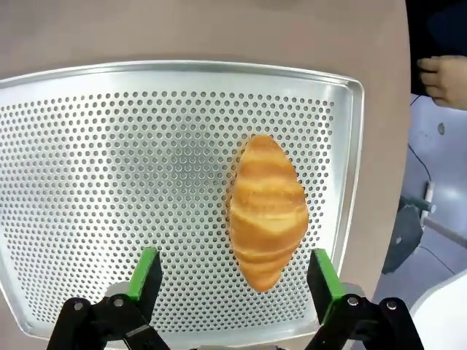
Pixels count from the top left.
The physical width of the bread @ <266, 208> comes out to 2.6 in.
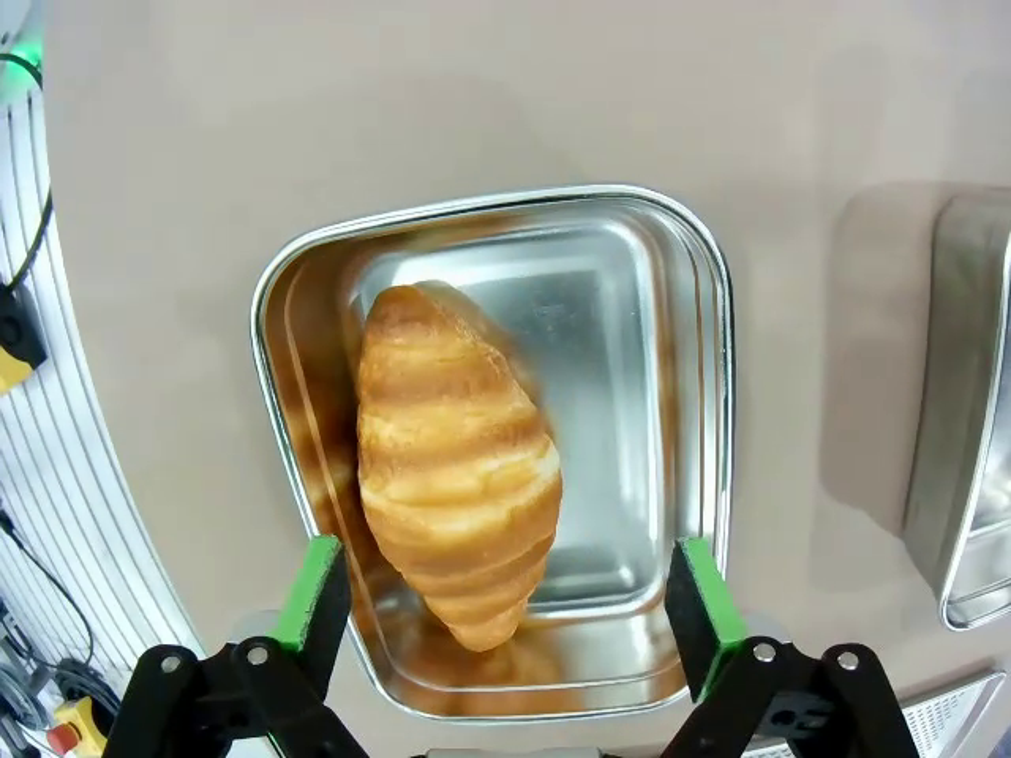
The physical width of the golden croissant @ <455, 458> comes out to 2.6 in.
